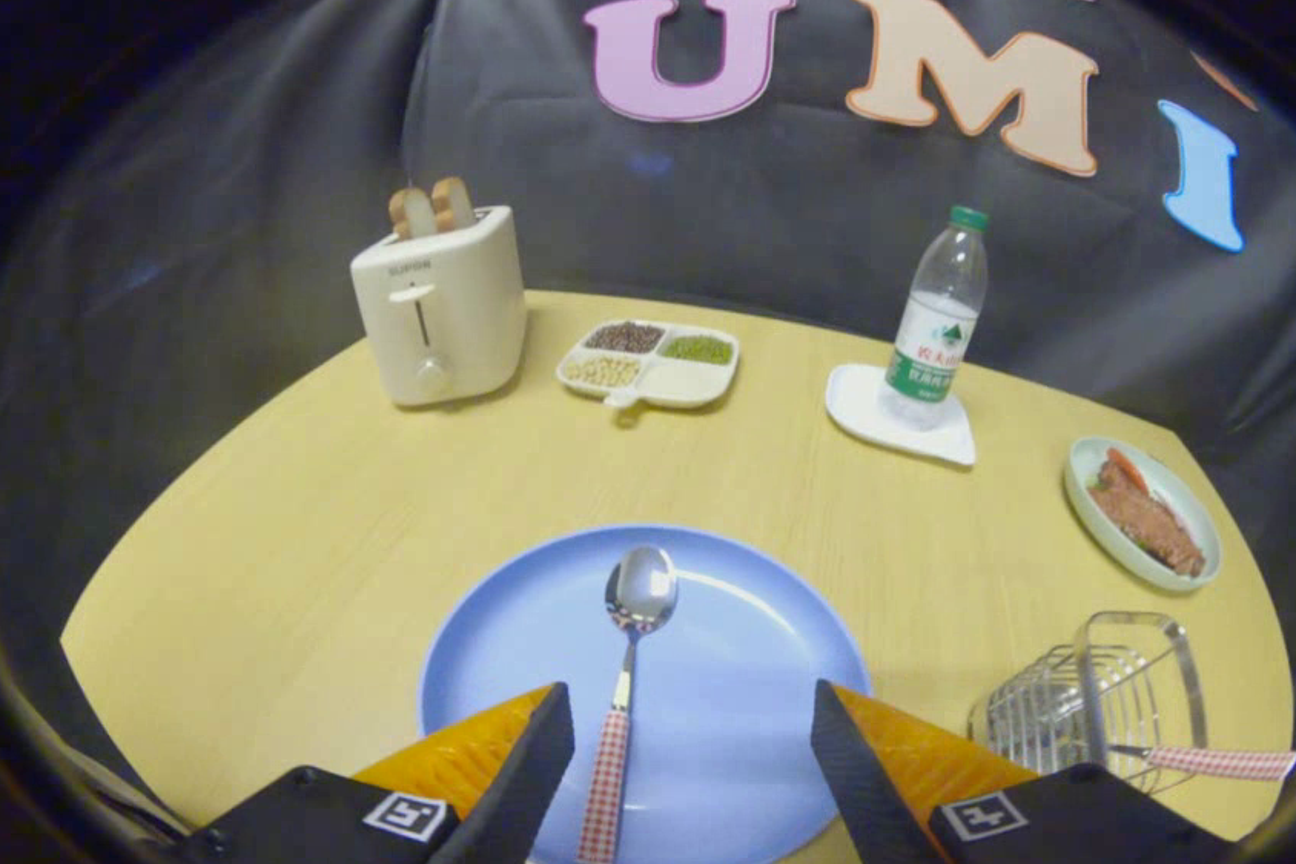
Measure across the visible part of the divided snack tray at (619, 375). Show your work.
Actual size: about 17.0 cm
Edge pixels: (558, 362), (737, 362)
Apparent size = 737 - 558 = 179 px
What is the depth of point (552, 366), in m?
0.470
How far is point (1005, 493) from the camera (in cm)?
37.1
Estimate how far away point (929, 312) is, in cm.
35.0
